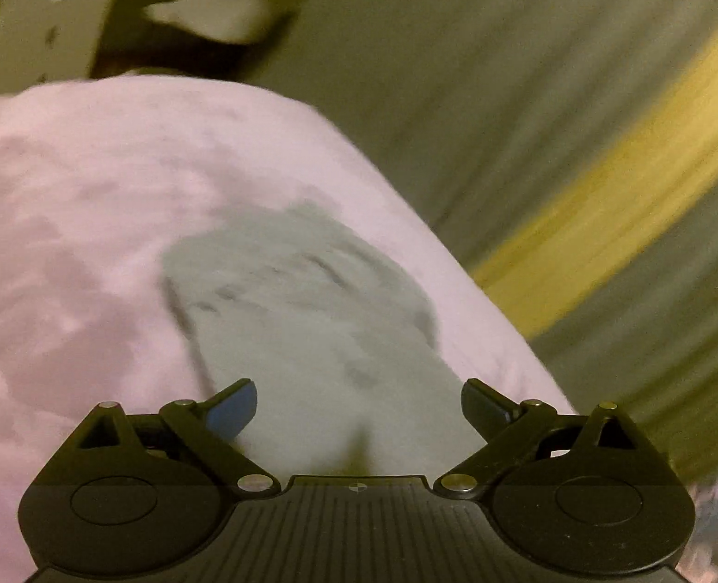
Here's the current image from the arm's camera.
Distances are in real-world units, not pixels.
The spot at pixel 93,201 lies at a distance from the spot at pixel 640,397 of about 1.675 metres.
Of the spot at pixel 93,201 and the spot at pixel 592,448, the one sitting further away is the spot at pixel 93,201.
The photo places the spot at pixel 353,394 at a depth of 0.224 metres.
